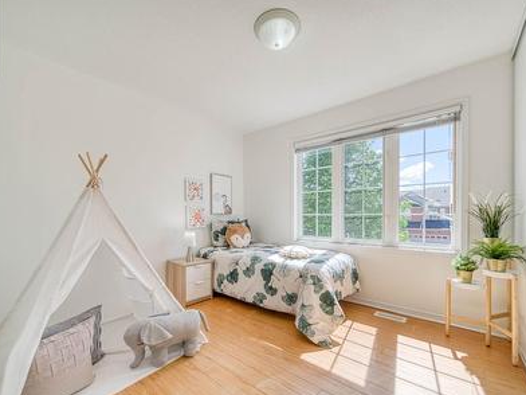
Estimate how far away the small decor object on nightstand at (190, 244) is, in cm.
306.2
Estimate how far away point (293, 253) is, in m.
2.788
